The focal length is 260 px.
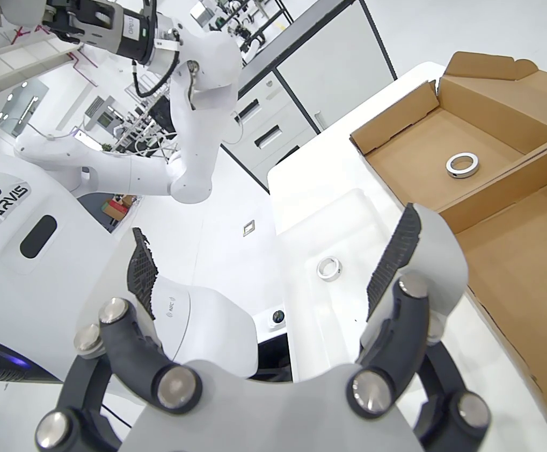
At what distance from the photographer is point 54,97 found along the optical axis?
5161 mm

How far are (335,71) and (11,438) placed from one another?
4.482 metres

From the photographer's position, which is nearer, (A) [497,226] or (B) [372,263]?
(A) [497,226]

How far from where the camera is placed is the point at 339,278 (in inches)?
19.38

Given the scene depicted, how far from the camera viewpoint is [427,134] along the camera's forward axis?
21.48 inches

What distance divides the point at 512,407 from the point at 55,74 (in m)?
7.667

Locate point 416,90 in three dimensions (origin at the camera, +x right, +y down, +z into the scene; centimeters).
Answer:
(32.0, -30.9, 55.2)

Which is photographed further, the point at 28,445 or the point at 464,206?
the point at 28,445

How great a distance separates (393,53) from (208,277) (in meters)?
2.717

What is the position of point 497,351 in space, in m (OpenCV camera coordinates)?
(0.265, 0.150, 0.290)

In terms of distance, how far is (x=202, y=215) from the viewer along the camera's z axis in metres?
3.127

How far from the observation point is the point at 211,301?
0.540 meters

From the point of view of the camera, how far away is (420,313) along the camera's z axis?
0.227 feet

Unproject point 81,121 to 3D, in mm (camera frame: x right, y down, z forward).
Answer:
(-4254, -2277, 5428)

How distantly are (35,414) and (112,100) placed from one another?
5.743m

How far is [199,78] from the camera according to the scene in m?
0.373

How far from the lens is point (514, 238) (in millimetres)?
339

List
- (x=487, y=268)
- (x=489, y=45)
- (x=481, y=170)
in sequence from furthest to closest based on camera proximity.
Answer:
(x=489, y=45) → (x=481, y=170) → (x=487, y=268)

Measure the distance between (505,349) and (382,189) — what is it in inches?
13.49

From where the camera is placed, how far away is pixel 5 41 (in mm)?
4166

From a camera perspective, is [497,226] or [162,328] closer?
[497,226]

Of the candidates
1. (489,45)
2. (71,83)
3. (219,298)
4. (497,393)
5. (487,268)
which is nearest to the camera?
(497,393)

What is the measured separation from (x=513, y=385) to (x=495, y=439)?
60 mm
